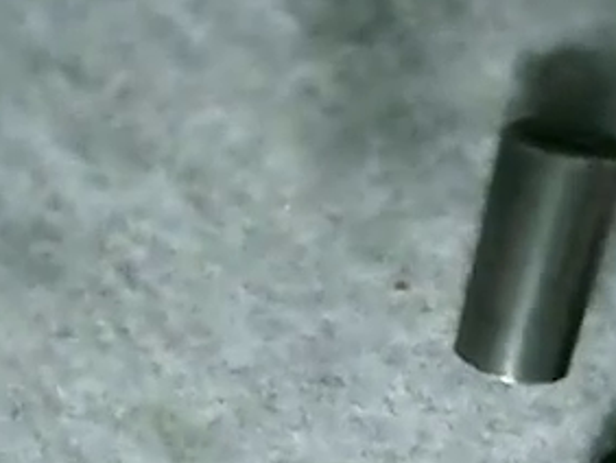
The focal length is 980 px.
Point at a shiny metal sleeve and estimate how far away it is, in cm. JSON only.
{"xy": [555, 186], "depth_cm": 12.8}
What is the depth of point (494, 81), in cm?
13.7
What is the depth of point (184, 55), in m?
0.143
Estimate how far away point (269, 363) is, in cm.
16.3
